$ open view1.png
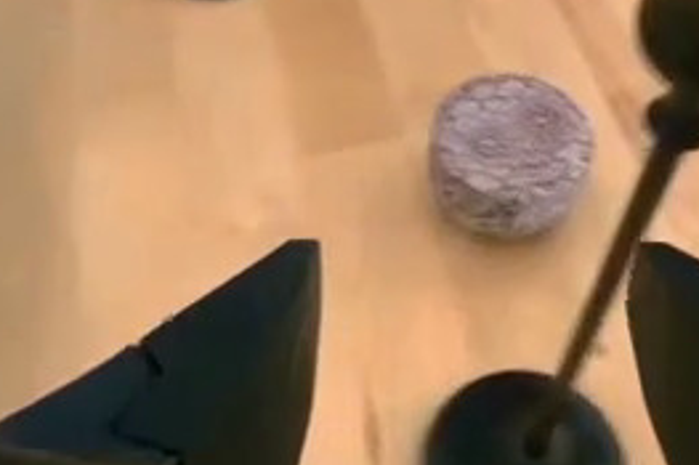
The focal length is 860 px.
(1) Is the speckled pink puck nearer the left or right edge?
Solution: right
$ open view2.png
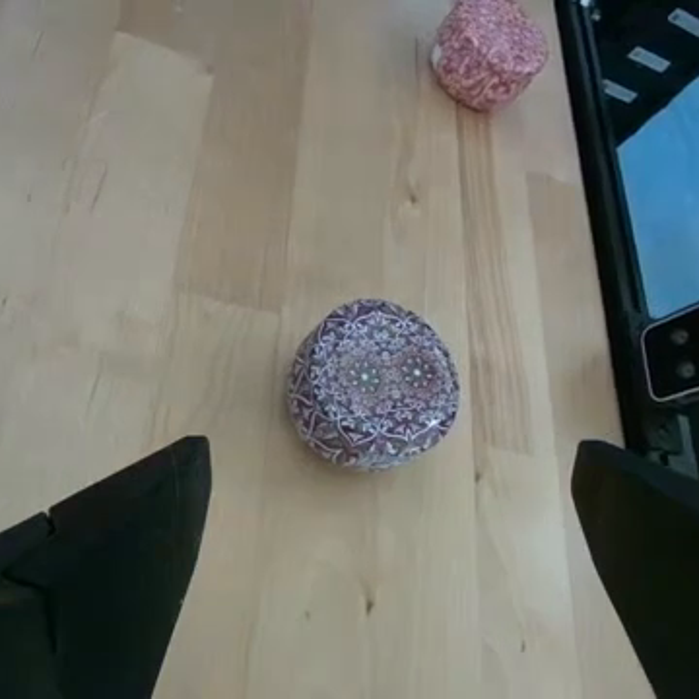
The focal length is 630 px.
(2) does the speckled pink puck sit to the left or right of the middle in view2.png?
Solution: right
